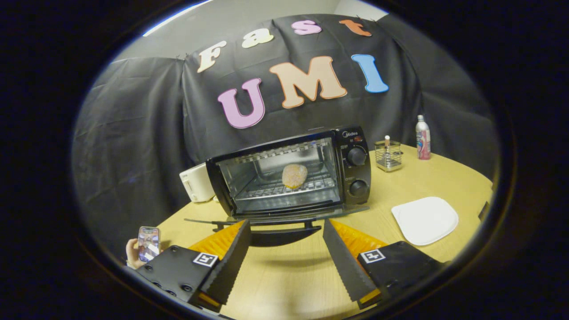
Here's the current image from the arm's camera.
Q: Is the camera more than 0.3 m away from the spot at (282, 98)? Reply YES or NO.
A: YES
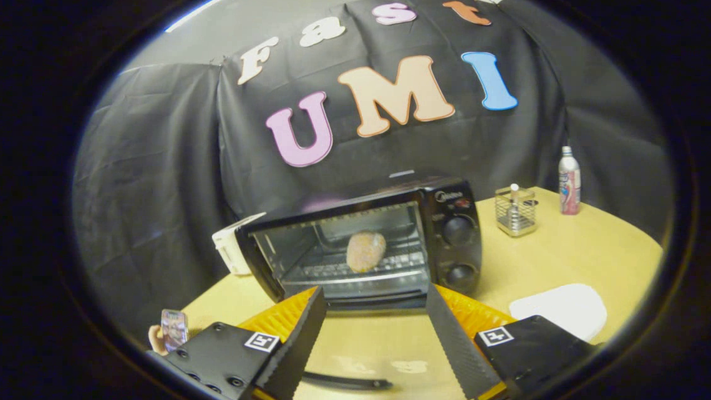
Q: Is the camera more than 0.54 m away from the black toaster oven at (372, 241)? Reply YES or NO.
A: NO
